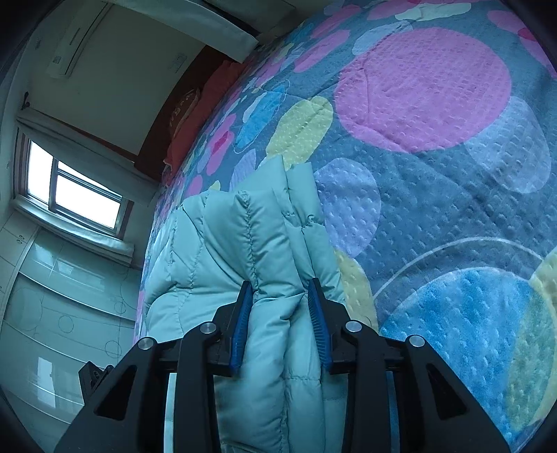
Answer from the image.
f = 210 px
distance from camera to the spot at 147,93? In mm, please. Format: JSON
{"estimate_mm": 1240}

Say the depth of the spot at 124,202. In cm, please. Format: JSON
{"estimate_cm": 187.5}

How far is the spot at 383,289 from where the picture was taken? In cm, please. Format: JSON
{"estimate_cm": 9.8}

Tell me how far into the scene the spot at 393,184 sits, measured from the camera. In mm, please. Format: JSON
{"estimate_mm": 110}

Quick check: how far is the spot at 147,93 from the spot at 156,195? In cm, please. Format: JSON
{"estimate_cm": 97.6}

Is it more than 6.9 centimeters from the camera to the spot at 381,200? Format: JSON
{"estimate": true}

